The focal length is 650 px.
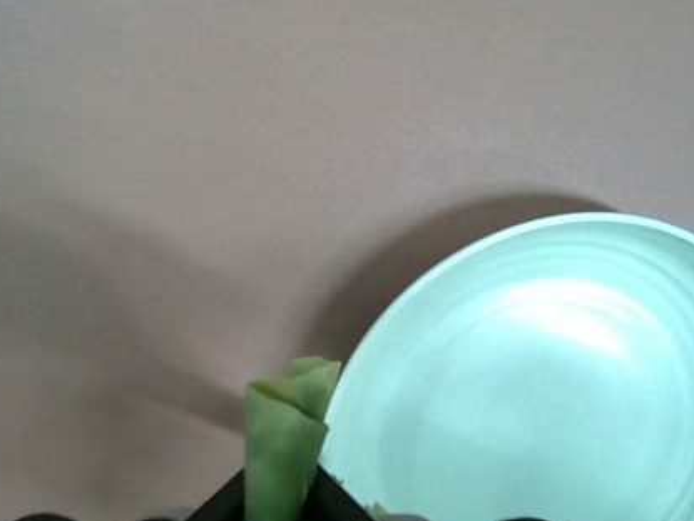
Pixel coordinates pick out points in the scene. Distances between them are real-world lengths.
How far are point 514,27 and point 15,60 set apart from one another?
174mm

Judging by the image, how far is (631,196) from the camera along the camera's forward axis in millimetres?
261

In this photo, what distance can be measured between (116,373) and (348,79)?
0.451 ft

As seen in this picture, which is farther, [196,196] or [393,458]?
[393,458]

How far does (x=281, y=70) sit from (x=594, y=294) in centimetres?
14.7

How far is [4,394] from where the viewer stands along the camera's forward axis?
233 millimetres

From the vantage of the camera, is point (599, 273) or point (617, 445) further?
point (617, 445)

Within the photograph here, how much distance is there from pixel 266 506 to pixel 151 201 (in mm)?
135

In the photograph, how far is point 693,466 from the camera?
27.7 cm

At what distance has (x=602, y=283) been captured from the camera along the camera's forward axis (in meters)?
0.254

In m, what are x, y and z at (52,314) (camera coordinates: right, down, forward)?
(-0.106, 0.020, 0.230)

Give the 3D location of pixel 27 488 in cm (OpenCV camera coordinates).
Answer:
(-12.2, 8.7, 24.2)

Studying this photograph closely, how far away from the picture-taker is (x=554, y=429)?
0.268 metres

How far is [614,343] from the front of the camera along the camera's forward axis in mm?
263

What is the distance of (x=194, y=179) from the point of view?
22.9 cm

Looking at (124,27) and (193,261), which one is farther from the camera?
(193,261)

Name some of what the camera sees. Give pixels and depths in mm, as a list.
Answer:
- lettuce [276, 518]: 124 mm
- mint plate [576, 421]: 269 mm

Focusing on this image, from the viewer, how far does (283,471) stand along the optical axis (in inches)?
4.97
